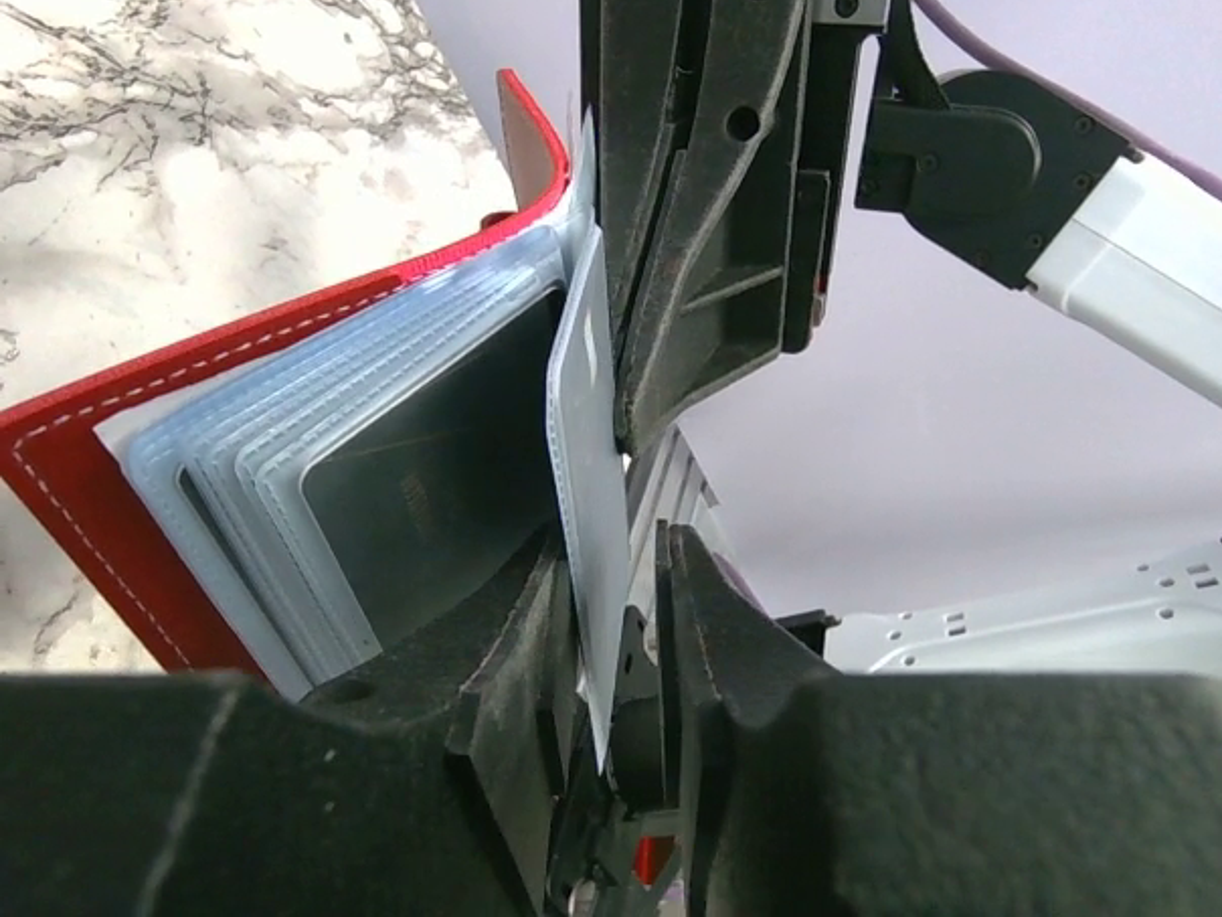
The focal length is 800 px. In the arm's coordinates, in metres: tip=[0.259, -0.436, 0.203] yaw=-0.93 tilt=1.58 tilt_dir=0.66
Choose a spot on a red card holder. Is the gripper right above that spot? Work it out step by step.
Red card holder: pixel (88, 482)
Spot straight below the gripper: (46, 722)
Gap right in the picture: about -0.069 m, after correcting for the viewing angle (in raw pixels, the point is right of the landing spot)
Gap up in the picture: about -0.017 m, after correcting for the viewing angle (in raw pixels, the point is above the landing spot)
Picture right, in the arm's axes = (cos(yaw), sin(yaw)) = (cos(-0.93), sin(-0.93)) = (0.598, -0.802)
Picture up, in the arm's axes = (-sin(yaw), cos(yaw)) = (0.802, 0.598)
Move = gap right * picture right + gap up * picture up = -0.069 * (0.598, -0.802) + (-0.017) * (0.802, 0.598) = (-0.055, 0.045) m
New position = tip + move = (0.259, -0.436) + (-0.055, 0.045) = (0.204, -0.391) m
Distance to move = sqrt((-0.055)^2 + 0.045^2) = 0.071 m
Lined up (within 0.02 m)? 0.071 >= 0.02, so no
